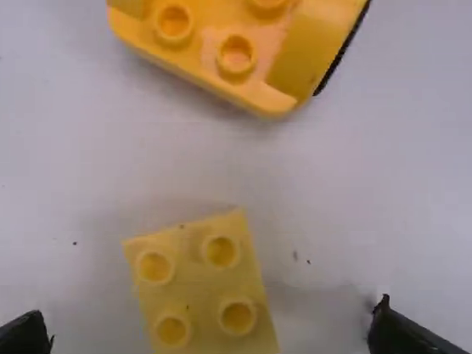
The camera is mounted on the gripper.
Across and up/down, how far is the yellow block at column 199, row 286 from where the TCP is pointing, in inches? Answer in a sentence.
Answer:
To line the gripper up with the yellow block at column 199, row 286, it should move 0.1 in to the left and 0.7 in up.
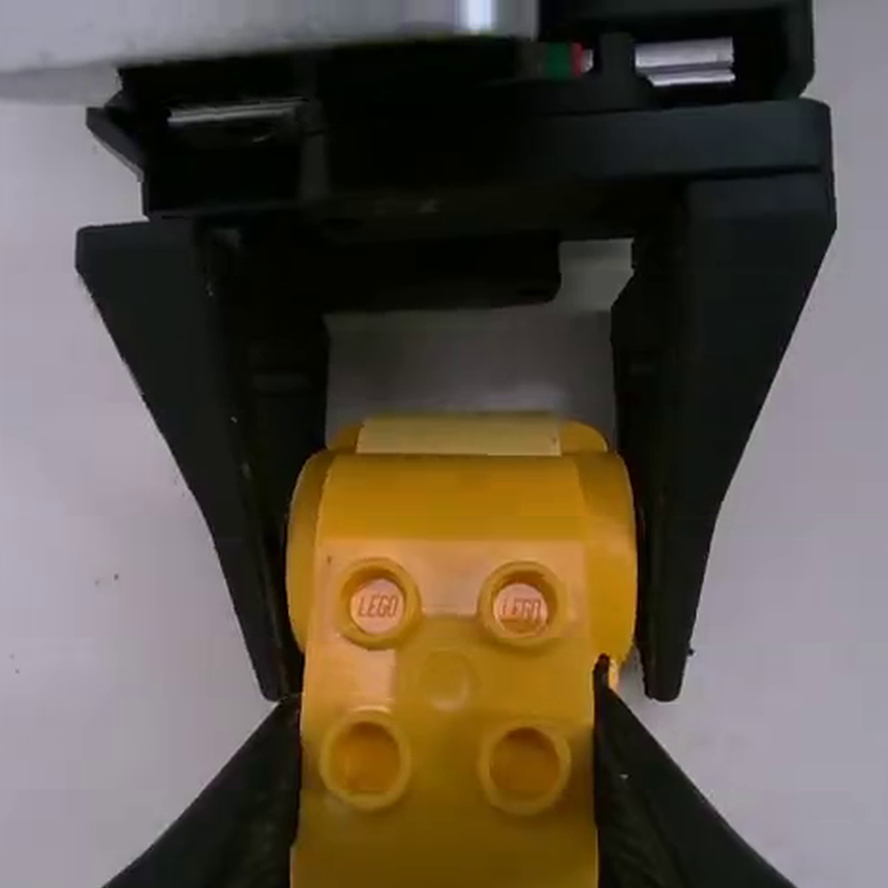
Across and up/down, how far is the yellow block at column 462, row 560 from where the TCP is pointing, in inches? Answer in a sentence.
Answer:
To line the gripper up with the yellow block, it should move 0.1 in to the right and 0.9 in up.
